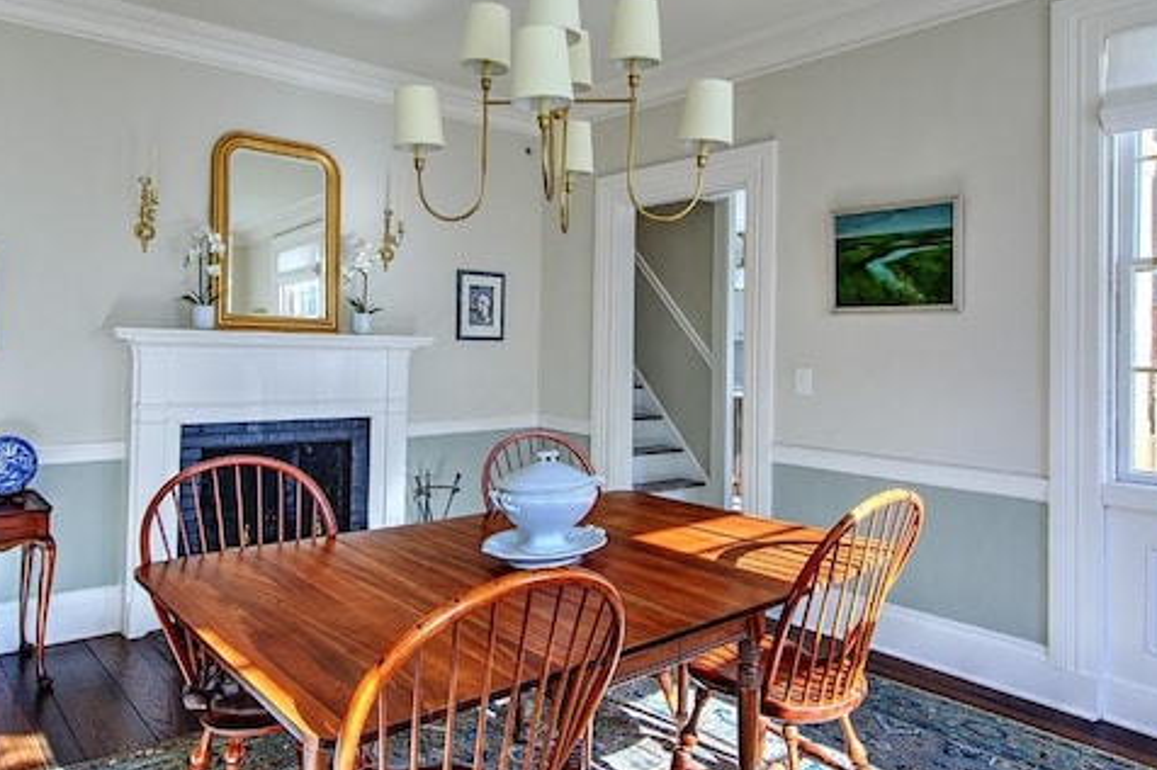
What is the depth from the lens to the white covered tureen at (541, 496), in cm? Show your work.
Edges: (568, 462), (520, 552)
True size across the view ≈ 23.9 cm
Apparent size = sqrt((568 - 520)^2 + (552 - 462)^2) = 102 px
Focal length ≈ 830 px
Distance from the camera = focal length * true size / apparent size = 830 * 23.9 / 102 = 194.5 cm
